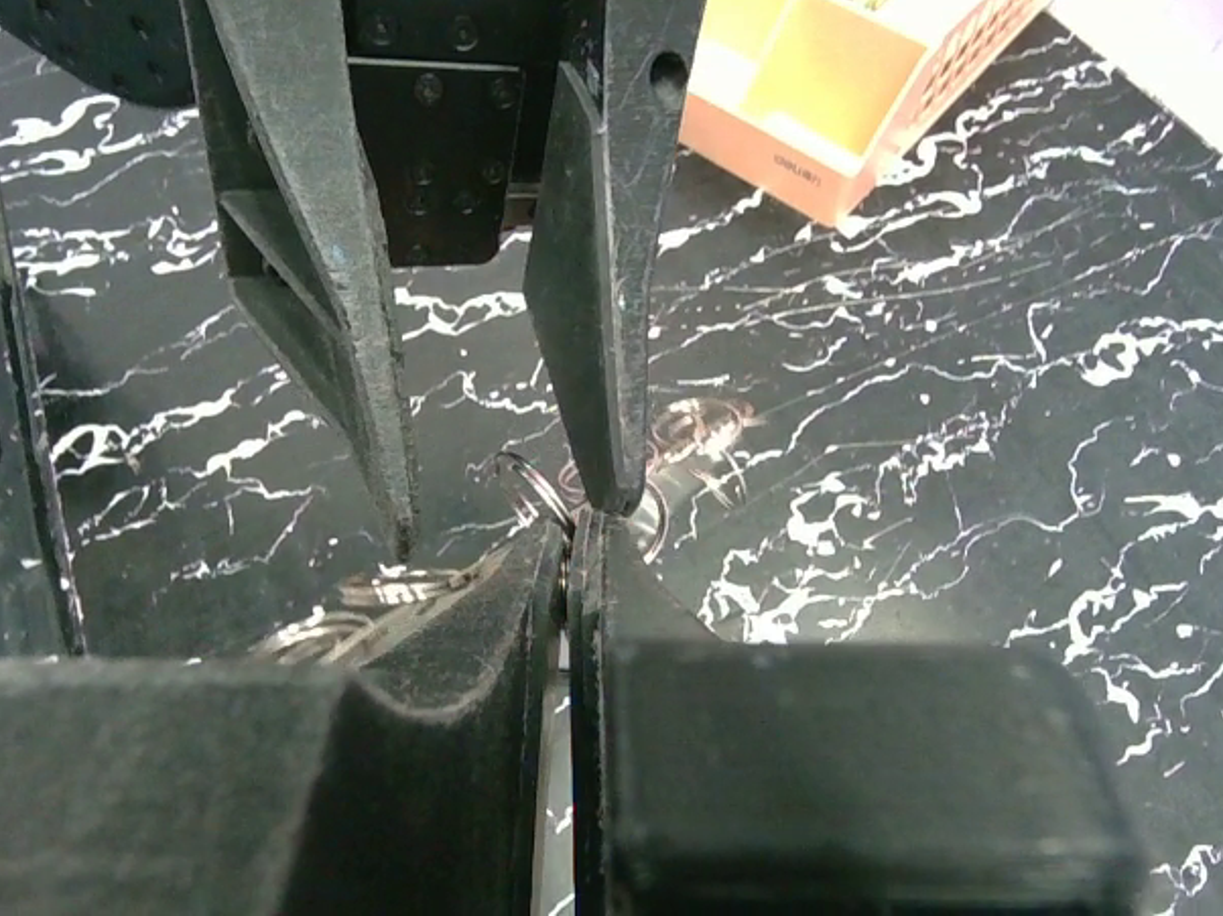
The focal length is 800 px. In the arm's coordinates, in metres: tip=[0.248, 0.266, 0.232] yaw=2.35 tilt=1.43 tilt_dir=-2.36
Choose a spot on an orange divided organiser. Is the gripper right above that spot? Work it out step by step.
Orange divided organiser: at (878, 66)
Spot straight below the gripper: (588, 746)
Offset right in the picture ≈ 0.160 m
Offset up in the picture ≈ 0.341 m
Picture right, in the arm's axes = (cos(yaw), sin(yaw)) = (cos(2.35), sin(2.35)) = (-0.703, 0.711)
Picture up, in the arm's axes = (-sin(yaw), cos(yaw)) = (-0.711, -0.703)
Move = offset right × picture right + offset up × picture up = 0.160 × (-0.703, 0.711) + 0.341 × (-0.711, -0.703) = (-0.355, -0.126) m
Target = tip + move = (0.248, 0.266) + (-0.355, -0.126) = (-0.107, 0.140) m
Length of the move = √((-0.355)² + (-0.126)²) = 0.377 m
Lined up (within 0.02 m)? 0.377 ≥ 0.02, so no
